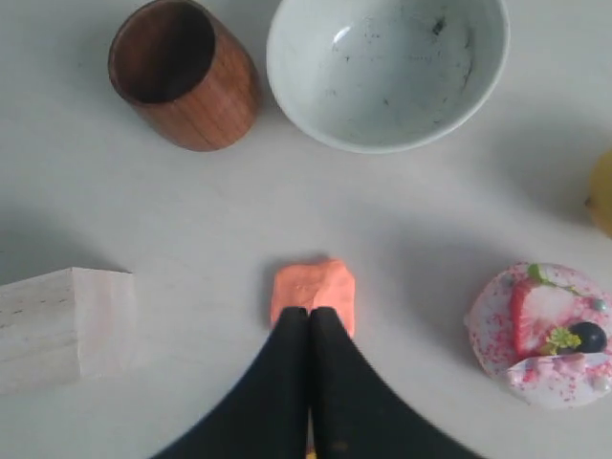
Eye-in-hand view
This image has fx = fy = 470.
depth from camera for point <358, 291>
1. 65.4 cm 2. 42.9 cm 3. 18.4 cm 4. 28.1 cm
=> 4
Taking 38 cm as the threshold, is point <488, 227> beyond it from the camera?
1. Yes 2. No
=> 2
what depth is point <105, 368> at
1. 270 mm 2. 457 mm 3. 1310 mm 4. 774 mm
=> 1
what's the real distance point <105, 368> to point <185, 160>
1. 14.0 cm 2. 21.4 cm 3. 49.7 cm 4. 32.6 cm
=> 1
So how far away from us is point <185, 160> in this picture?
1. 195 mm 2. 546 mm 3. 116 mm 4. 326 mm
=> 4
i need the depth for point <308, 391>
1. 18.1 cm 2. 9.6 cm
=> 2
